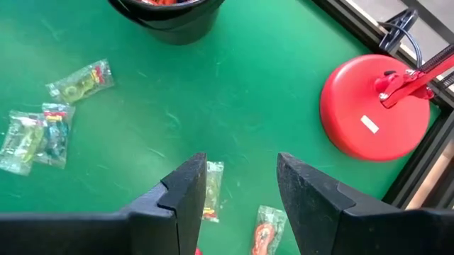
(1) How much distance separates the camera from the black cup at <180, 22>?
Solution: 21.7 centimetres.
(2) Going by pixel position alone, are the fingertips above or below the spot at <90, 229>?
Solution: Above.
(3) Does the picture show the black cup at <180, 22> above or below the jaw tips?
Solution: Above.
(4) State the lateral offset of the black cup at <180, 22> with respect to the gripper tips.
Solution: Left by 5.4 centimetres.
